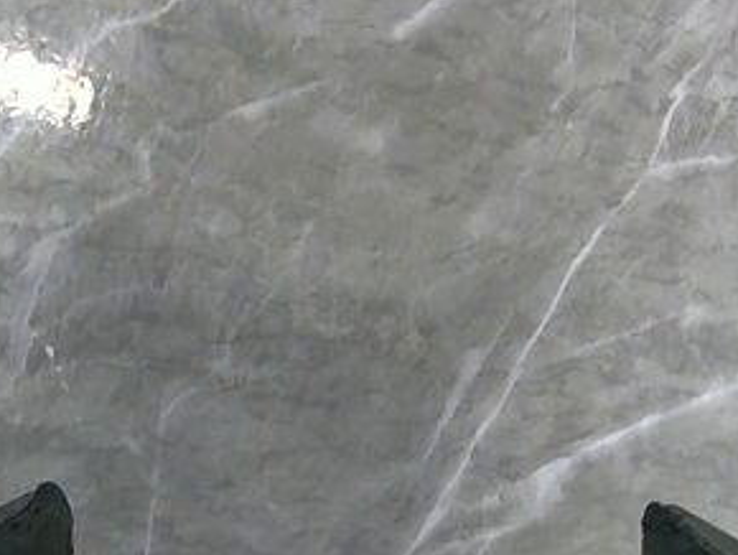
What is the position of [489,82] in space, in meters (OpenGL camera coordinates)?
(0.032, 0.050, -0.269)

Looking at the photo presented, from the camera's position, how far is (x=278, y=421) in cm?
25.8

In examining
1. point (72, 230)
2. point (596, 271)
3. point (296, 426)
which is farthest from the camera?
point (596, 271)

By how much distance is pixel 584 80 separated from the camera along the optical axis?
0.277 meters

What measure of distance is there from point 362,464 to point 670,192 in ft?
0.386

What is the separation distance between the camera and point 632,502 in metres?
0.294

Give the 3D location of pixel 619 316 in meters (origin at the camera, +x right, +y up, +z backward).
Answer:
(0.072, -0.012, -0.287)

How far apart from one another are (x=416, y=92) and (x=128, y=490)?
12.5 centimetres

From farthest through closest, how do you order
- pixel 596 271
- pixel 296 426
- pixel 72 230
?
pixel 596 271, pixel 296 426, pixel 72 230

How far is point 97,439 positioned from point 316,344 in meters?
0.060

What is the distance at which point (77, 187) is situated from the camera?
238 mm

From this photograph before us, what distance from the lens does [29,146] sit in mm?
235

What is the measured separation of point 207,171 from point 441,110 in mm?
63

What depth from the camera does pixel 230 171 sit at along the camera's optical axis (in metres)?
0.249

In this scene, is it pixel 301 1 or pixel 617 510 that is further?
pixel 617 510

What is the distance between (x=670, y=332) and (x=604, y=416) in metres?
0.032

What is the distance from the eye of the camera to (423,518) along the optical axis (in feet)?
0.896

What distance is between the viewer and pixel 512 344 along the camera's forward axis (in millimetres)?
277

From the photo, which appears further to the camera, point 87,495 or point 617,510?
point 617,510

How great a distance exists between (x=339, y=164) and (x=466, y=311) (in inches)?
2.08

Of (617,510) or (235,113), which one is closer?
(235,113)

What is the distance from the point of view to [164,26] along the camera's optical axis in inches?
9.52

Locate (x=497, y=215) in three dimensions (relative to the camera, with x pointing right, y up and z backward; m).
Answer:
(0.035, 0.016, -0.273)
